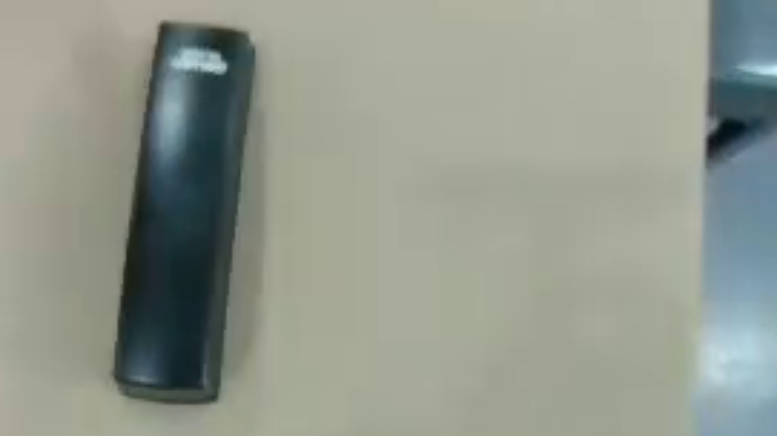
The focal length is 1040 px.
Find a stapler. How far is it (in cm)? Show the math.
Location: (187, 213)
Edge pixels: (133, 207), (235, 219)
Apparent span = √((235 − 133)² + (219 − 207)²) = 103 px
Actual span ≈ 3.0 cm
Depth = focal length × actual span ÷ apparent span = 1040 × 3.0 ÷ 103 = 30.3 cm
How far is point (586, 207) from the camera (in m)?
0.360
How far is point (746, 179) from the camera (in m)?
1.279
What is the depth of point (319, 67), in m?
0.335
